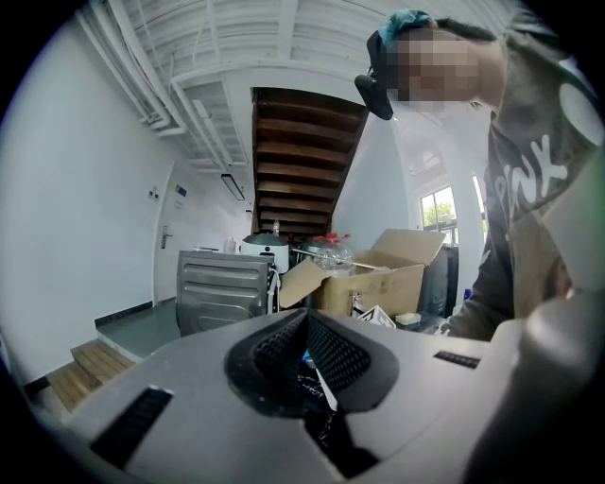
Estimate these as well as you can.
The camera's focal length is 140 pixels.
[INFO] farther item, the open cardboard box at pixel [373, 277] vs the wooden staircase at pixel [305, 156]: the wooden staircase
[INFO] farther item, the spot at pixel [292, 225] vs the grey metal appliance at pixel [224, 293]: the spot at pixel [292, 225]
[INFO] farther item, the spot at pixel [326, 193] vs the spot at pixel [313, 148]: the spot at pixel [326, 193]
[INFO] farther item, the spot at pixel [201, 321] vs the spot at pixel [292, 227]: the spot at pixel [292, 227]
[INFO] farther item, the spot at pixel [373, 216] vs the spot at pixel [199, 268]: the spot at pixel [373, 216]
